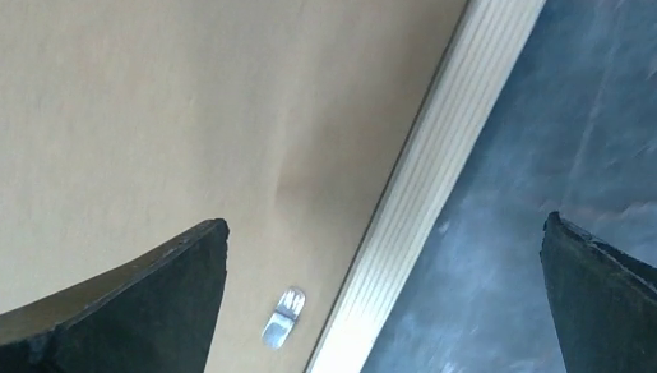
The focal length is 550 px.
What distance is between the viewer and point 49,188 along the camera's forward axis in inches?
8.16

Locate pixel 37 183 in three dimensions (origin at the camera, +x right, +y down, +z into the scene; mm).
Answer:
(-102, -1, 208)

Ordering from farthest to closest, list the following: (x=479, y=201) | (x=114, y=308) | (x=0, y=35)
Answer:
(x=0, y=35)
(x=479, y=201)
(x=114, y=308)

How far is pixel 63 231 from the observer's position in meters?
0.214

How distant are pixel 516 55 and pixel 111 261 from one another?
0.526 ft

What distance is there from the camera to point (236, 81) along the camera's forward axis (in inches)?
6.82

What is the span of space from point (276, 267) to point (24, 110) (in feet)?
0.327

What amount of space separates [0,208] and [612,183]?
0.213 metres

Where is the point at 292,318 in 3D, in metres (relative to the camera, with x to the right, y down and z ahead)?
(-0.012, 0.048, 0.205)

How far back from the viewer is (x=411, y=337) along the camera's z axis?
0.633ft

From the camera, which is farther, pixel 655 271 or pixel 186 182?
pixel 186 182

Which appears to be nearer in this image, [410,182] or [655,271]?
[655,271]

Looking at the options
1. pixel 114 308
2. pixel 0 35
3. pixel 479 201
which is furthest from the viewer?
pixel 0 35

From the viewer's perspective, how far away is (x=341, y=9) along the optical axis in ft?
0.511

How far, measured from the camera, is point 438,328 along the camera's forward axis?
188 mm

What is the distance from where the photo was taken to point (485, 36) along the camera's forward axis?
0.143 m

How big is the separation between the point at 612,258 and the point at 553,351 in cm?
8.7

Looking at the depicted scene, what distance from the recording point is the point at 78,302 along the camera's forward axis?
0.093 m

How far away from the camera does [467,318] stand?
183 mm

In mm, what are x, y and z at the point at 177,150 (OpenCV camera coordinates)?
(-49, -12, 188)

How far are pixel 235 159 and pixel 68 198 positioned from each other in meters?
0.067

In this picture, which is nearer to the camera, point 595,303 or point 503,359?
point 595,303

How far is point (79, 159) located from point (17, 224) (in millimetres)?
43
